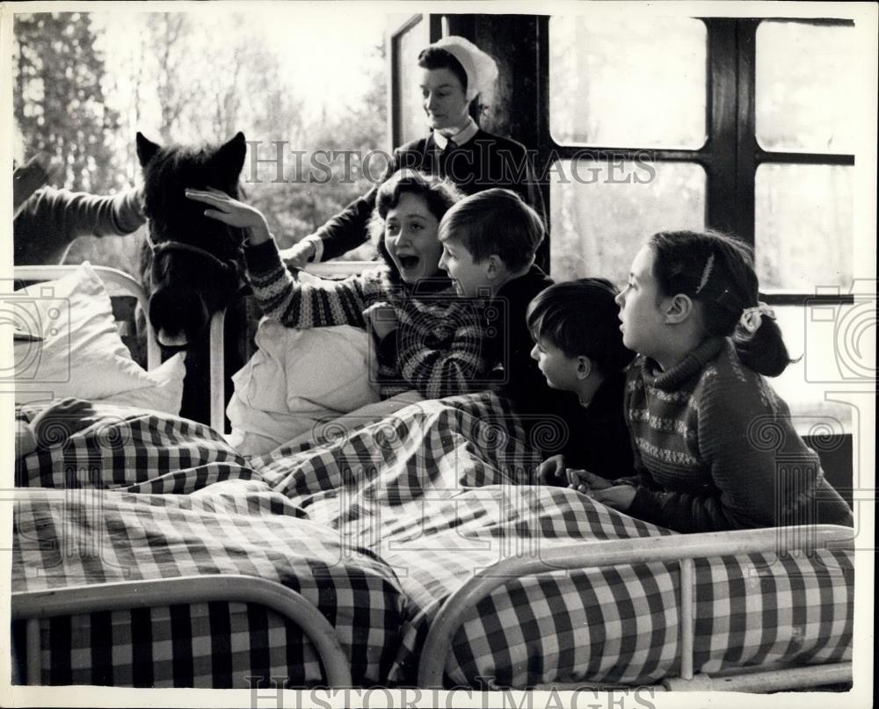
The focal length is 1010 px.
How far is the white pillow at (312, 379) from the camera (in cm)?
186.2
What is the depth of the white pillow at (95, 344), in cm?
179.7
